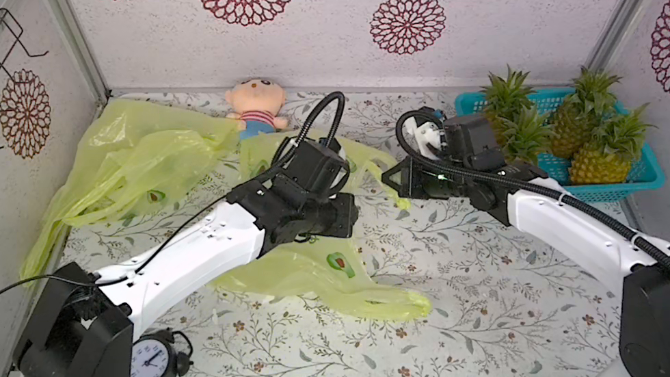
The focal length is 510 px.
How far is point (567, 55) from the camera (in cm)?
121.5
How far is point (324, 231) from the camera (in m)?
0.739
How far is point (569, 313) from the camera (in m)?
0.893
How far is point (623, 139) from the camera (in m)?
0.917
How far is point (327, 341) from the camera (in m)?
0.867
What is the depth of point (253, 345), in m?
0.859
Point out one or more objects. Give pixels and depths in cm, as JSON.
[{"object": "pineapple", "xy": [608, 158], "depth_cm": 95.2}]
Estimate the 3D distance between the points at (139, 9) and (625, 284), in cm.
101.3
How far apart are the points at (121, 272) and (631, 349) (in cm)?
49.4
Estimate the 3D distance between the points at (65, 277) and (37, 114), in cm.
68.1
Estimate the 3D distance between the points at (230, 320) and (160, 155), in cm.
32.8
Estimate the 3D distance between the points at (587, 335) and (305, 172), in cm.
60.3
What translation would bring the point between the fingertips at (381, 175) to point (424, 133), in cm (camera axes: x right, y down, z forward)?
6.3, -7.1, -5.9
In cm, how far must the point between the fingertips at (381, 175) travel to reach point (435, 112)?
14.5
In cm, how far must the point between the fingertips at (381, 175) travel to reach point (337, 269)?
17.6
